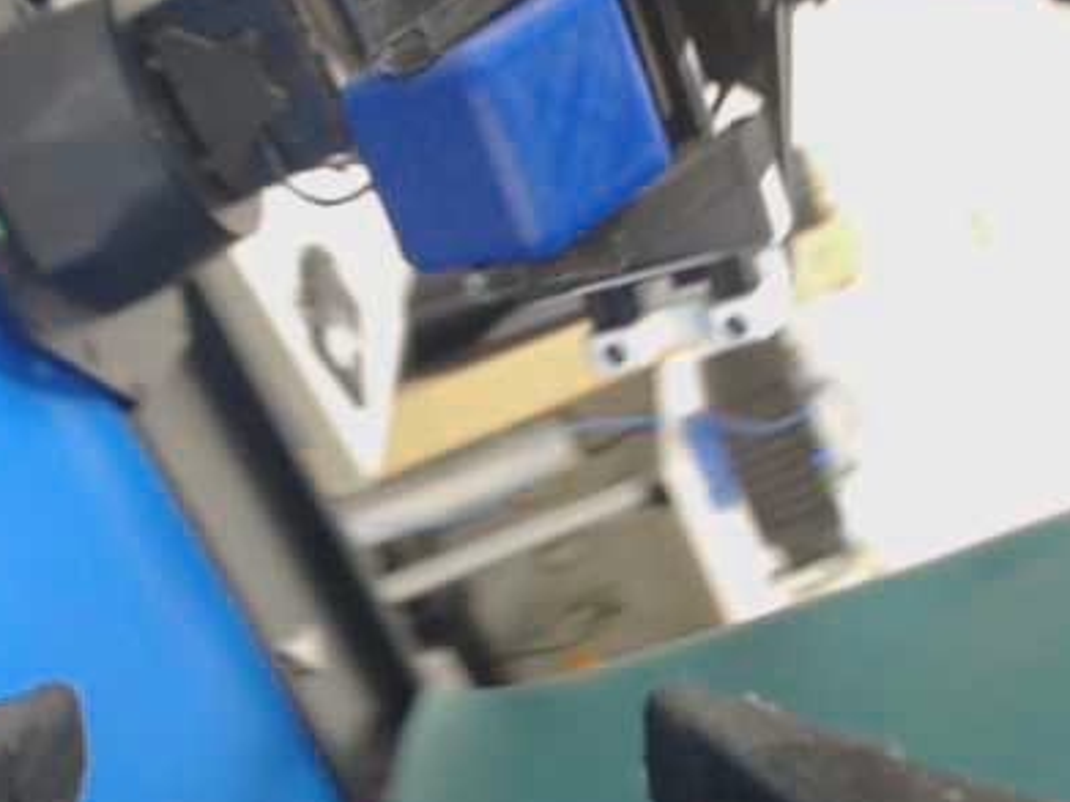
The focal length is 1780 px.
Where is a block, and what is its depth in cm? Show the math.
Location: (504, 116)
Endpoints: (381, 193), (644, 77)
Size in the image = √((644 - 381)² + (193 - 77)²) = 287 px
Actual size ≈ 5.4 cm
Distance from the camera = focal length · actual size / size in the image = 1780 · 5.4 / 287 = 33.5 cm
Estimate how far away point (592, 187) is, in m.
0.327
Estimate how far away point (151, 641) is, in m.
0.740
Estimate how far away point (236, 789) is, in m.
0.768
